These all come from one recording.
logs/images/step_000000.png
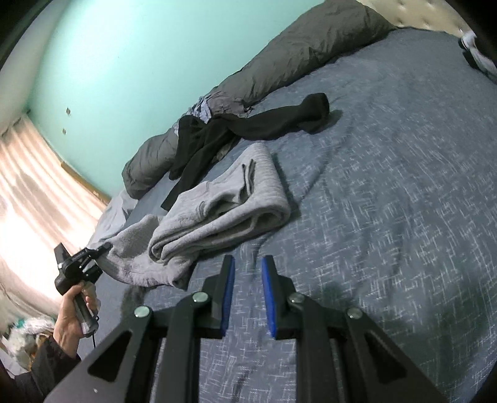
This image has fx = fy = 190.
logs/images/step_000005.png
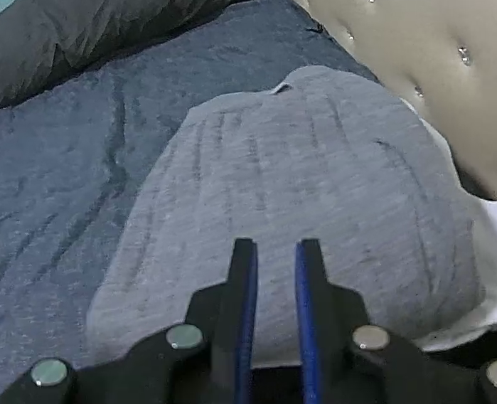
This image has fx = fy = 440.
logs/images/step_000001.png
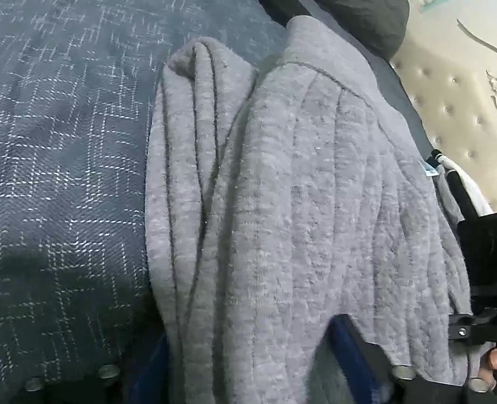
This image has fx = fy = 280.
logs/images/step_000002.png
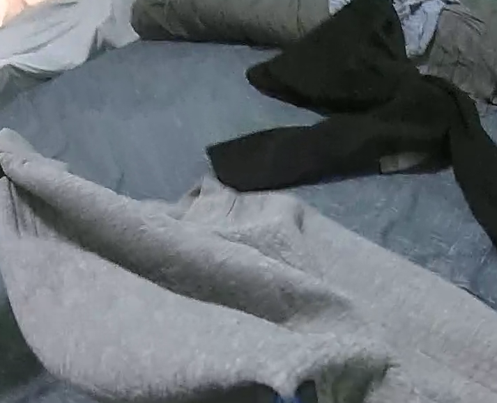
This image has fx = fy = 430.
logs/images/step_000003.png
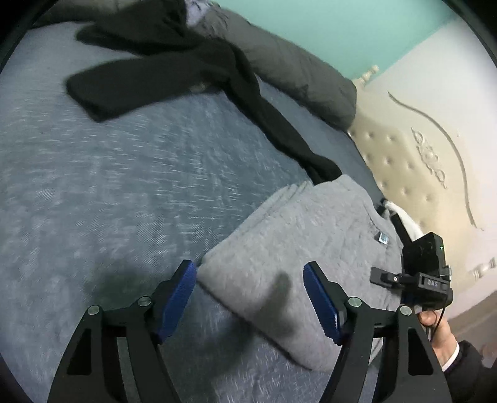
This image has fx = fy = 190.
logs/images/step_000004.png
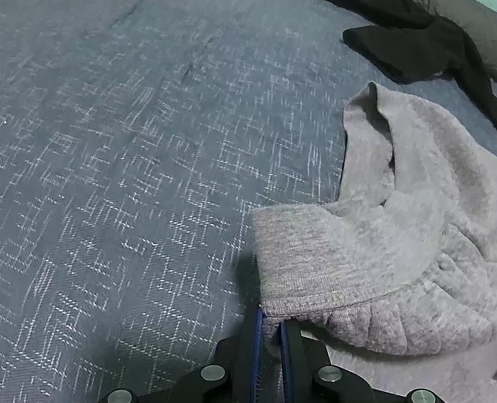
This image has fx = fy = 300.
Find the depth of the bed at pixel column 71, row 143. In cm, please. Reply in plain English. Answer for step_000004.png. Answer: Looks like 17.5 cm.
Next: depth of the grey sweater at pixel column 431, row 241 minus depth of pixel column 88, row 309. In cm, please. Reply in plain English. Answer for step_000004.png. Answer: 5.2 cm, approximately.
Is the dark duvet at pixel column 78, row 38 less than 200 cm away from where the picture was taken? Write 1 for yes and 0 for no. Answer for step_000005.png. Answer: 1
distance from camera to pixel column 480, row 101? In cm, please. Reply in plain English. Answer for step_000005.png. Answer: I'd estimate 35.2 cm.
